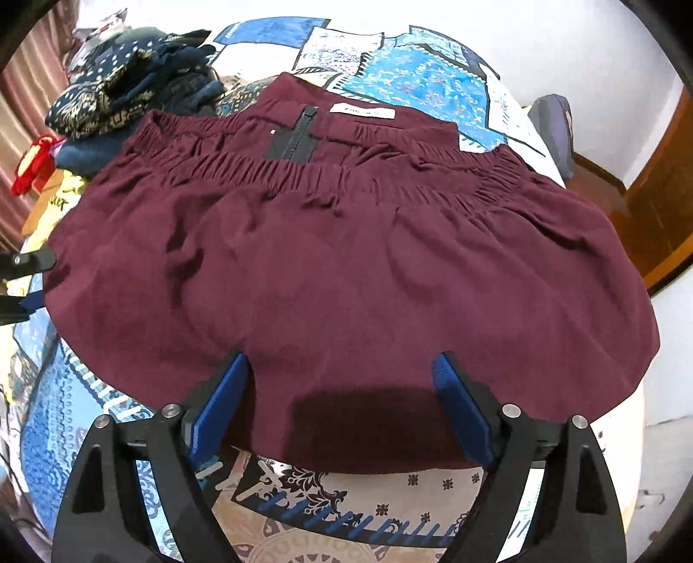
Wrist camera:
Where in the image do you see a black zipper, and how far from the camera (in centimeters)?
299,134, 17.7 centimetres

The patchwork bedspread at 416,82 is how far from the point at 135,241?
43.2 centimetres.

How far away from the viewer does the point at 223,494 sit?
8.0 centimetres.

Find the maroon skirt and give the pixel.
347,269

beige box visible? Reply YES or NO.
NO.

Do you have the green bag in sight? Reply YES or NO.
NO.

